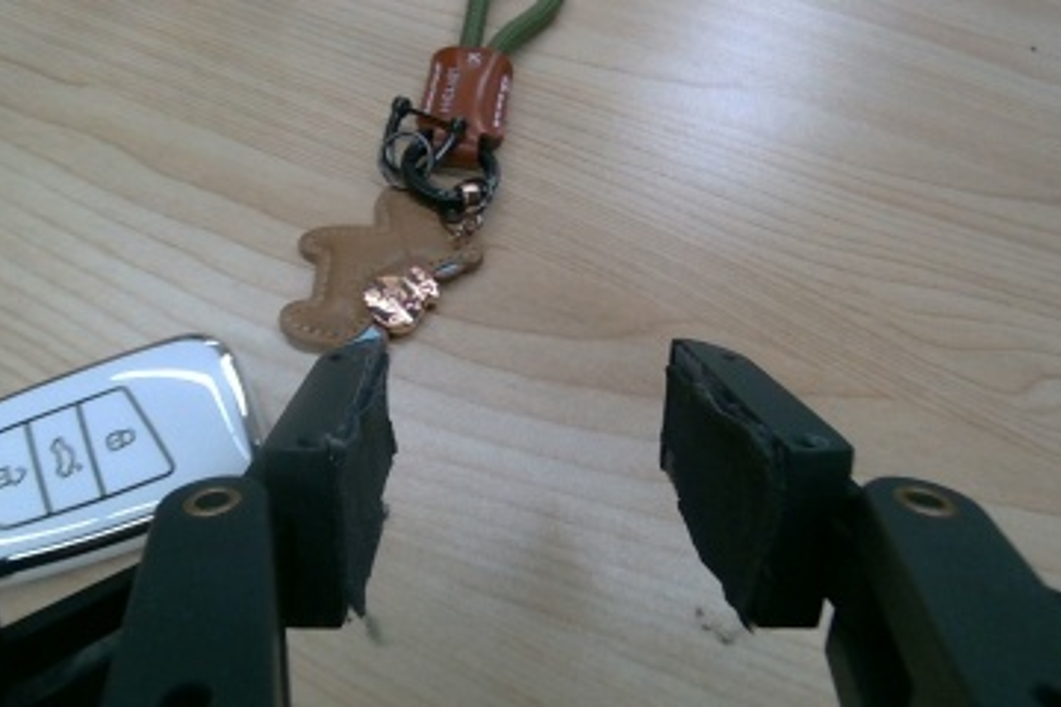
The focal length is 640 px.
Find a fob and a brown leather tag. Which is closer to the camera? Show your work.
Fob: pixel (45, 472), depth ≈ 12.6 cm
Brown leather tag: pixel (358, 254), depth ≈ 16.8 cm
Compare the depths: 12.6 < 16.8
Closer: fob
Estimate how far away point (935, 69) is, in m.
0.223
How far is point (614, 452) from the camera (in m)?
0.152
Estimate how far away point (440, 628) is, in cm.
13.3
